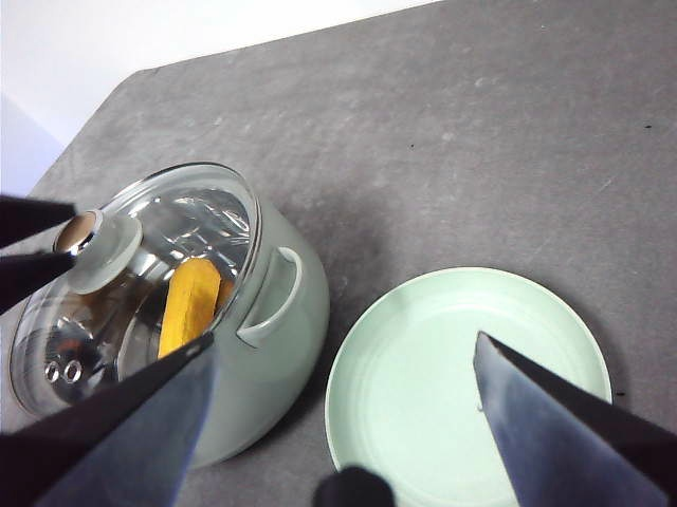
For the slowest grab of the lid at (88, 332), should the gripper parked at the left or right edge of the picture be used?
right

If you counted objects on each side of the photo's vertical midline, which side's count, right or left, would include the lid?
left

